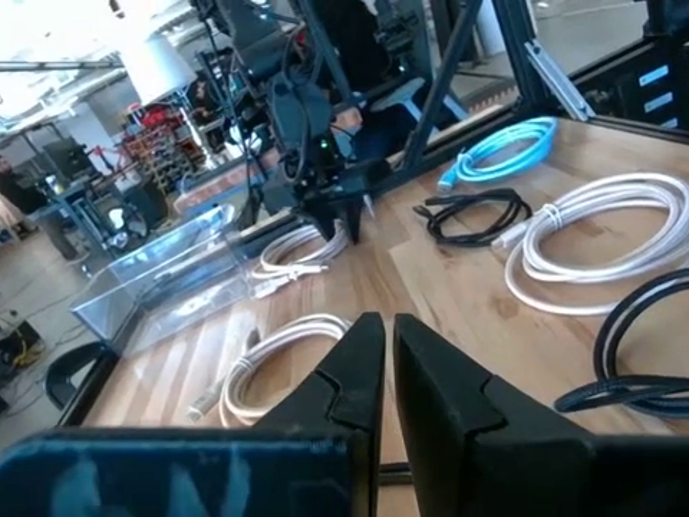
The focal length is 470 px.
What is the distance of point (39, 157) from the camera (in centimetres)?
411.7

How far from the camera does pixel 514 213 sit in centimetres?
48.5

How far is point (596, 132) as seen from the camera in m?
0.569

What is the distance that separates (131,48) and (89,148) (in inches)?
105.60

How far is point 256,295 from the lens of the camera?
62.0 centimetres

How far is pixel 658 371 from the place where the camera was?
26.4 centimetres

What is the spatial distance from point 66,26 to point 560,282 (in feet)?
16.034

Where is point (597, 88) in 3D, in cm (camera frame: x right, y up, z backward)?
(37.5, 25.1, -68.2)

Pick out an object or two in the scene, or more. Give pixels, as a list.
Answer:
- coil (294, 257)

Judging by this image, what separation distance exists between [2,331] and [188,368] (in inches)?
147.13

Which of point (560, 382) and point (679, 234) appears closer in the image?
point (560, 382)

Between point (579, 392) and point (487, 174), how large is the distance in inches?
15.24

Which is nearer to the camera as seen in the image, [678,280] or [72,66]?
[678,280]

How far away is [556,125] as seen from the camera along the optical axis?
1.928ft

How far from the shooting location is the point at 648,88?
0.685 m

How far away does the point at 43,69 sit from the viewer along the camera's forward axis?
4000 mm

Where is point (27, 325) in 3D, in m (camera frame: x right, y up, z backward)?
(-2.407, -0.509, -3.518)

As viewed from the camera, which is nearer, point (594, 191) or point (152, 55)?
point (594, 191)
